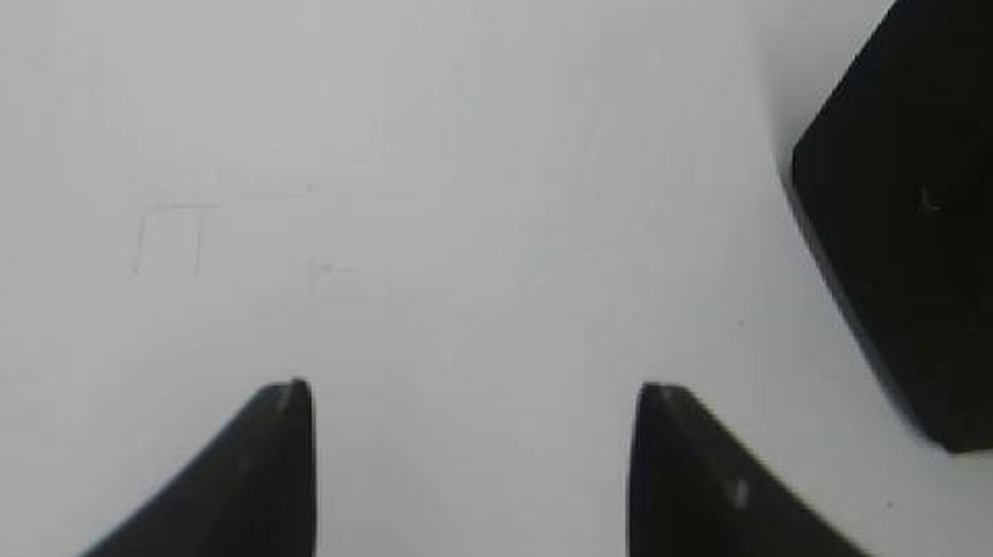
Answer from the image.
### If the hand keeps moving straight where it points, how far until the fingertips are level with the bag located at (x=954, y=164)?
Looks like 25 centimeters.

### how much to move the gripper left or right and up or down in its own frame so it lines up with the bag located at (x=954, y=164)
Shift 18 centimeters right and 5 centimeters down.

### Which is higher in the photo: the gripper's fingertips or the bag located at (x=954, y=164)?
The bag located at (x=954, y=164) is higher in the photo.

